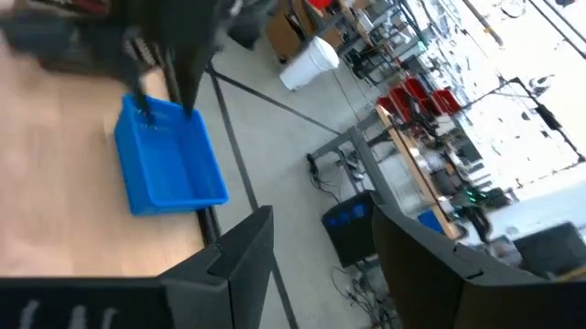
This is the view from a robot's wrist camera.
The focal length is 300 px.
Side offset from my fingertips to the blue basket @ (174, 182)? (in cm) A rough figure will do. Return JSON. Use signs: + is left.
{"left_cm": 18}

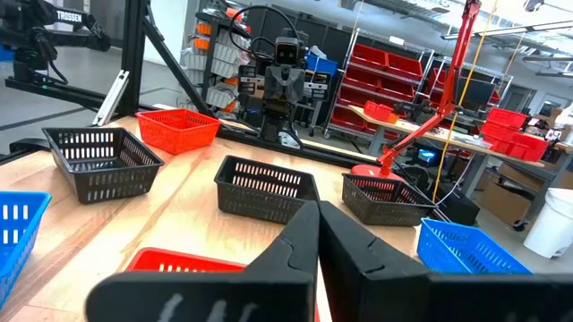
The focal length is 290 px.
Side offset from my fingertips to the blue basket @ (22, 205)? (in cm) A rough figure will do. Return JSON. Positive means left.
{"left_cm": 25}

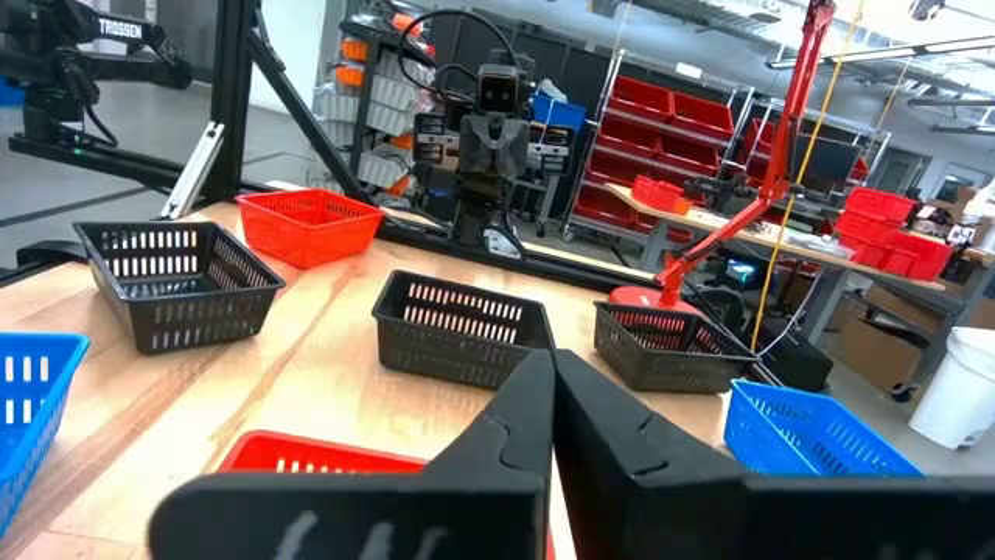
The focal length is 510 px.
Side offset from my fingertips to the blue basket @ (39, 357)? (in cm) A rough figure will do. Return JSON. Count left as positive.
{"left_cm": 25}

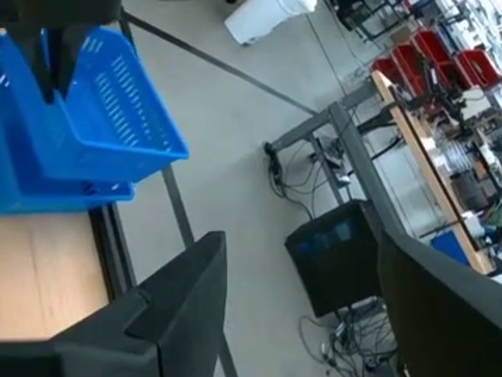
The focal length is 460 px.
Side offset from my fingertips to the blue basket @ (93, 117)? (in cm) A rough figure will do. Return JSON. Count left as positive.
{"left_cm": 17}

